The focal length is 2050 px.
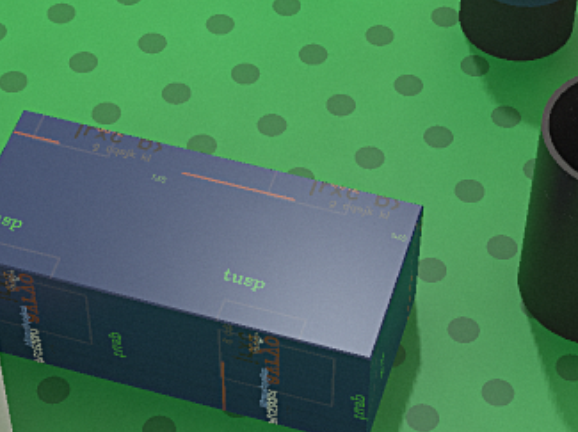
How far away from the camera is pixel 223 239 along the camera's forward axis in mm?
891

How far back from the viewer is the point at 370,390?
87.6cm

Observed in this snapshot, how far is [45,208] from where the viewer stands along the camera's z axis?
0.901 m

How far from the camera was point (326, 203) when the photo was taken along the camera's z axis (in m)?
0.904

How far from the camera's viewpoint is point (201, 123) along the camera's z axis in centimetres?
102.4

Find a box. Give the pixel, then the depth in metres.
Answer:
(192, 274), 0.879 metres

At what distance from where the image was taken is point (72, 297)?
0.884 m
